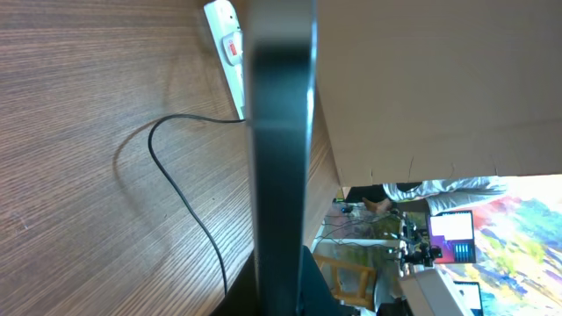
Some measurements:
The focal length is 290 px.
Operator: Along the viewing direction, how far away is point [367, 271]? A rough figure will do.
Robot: 198 centimetres
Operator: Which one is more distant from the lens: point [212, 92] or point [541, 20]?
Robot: point [541, 20]
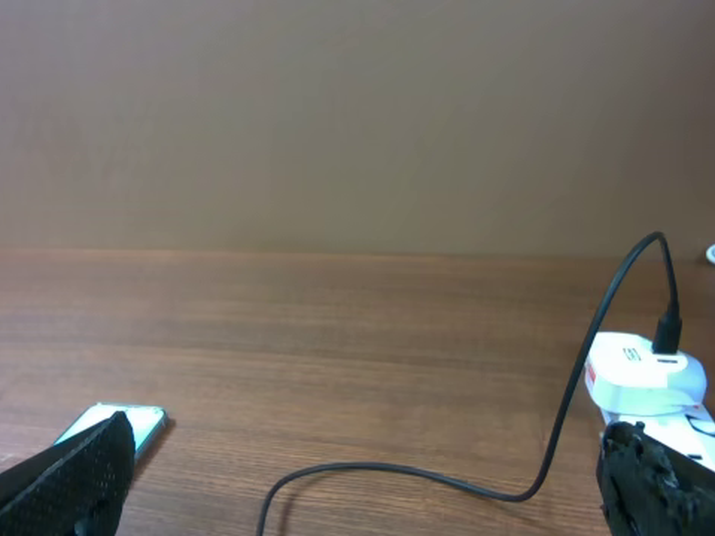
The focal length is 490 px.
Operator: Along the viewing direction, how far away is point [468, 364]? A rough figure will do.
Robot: 42 centimetres
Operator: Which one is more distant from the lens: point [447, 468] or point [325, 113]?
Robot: point [325, 113]
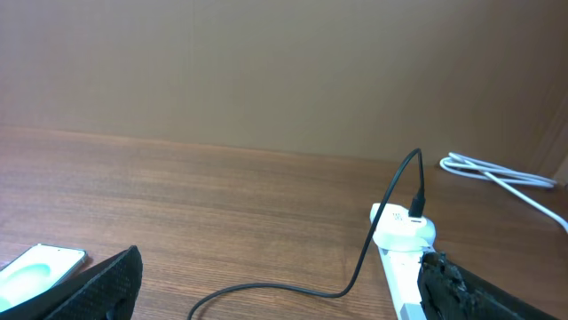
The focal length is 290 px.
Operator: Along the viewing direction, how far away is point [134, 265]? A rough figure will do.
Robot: 9 centimetres
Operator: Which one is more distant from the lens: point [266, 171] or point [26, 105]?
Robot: point [26, 105]
